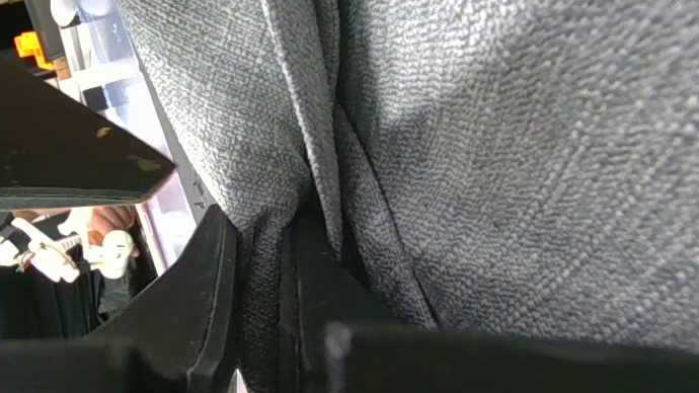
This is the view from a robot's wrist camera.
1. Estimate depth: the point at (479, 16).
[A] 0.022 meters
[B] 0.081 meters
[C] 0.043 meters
B
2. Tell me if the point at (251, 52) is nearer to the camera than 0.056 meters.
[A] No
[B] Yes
A
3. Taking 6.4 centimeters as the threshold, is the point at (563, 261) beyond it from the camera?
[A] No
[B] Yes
B
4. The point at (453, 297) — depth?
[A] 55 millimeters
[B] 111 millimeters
B
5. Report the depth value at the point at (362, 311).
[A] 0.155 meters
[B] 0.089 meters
B
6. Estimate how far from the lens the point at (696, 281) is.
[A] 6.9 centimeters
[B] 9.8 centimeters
A
